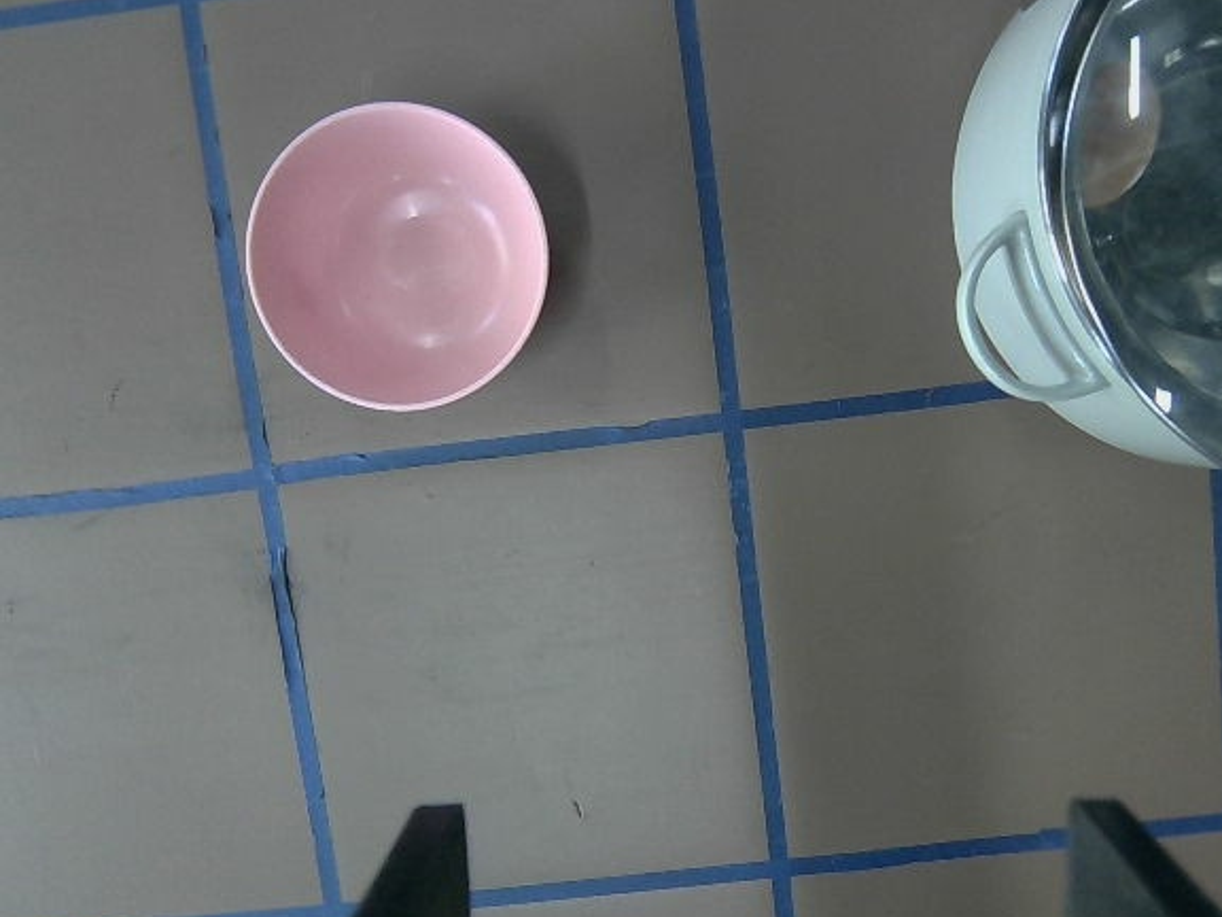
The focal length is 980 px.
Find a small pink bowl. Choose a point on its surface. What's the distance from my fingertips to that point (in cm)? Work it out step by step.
Where the fingertips would meet: pixel (760, 825), depth ≈ 16.0 cm
Small pink bowl: pixel (393, 236), depth ≈ 47.9 cm
Forward = object depth − fingertip depth = 47.9 − 16.0 = 31.9 cm
Right of the fingertips ≈ -15.6 cm
Down from the fingertips ≈ -17.1 cm
Straight-line distance = √(forward² + right² + down²) = √(31.9² + (-15.6)² + (-17.1)²) = 39.4 cm
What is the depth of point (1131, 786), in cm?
50.8
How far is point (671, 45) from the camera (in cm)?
47.3
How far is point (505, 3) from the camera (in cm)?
47.3
